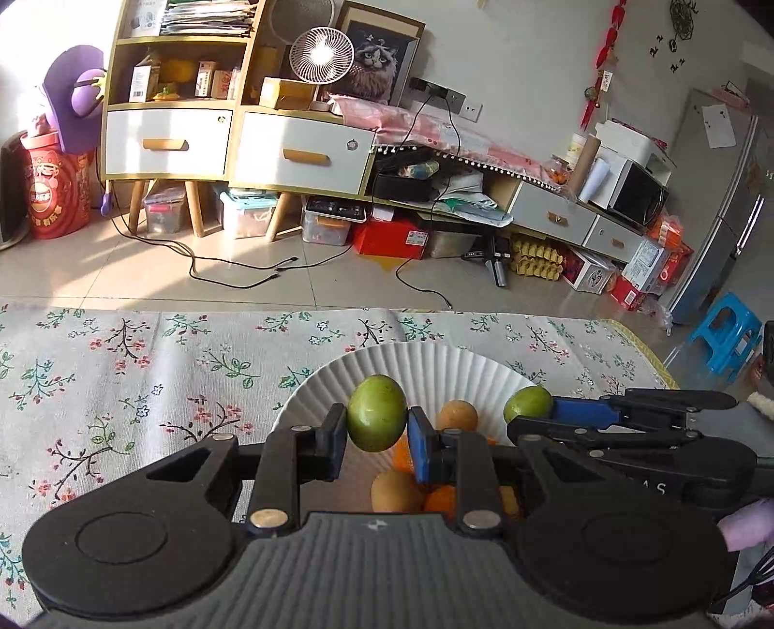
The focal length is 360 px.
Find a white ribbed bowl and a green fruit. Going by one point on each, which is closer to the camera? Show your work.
White ribbed bowl: at (434, 374), depth ≈ 23.4 cm
Green fruit: at (377, 415), depth ≈ 13.5 cm
Compare the depths: 13.5 < 23.4
Closer: green fruit
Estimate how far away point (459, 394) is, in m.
0.234
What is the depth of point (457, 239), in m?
1.235
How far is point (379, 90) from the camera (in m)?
1.002
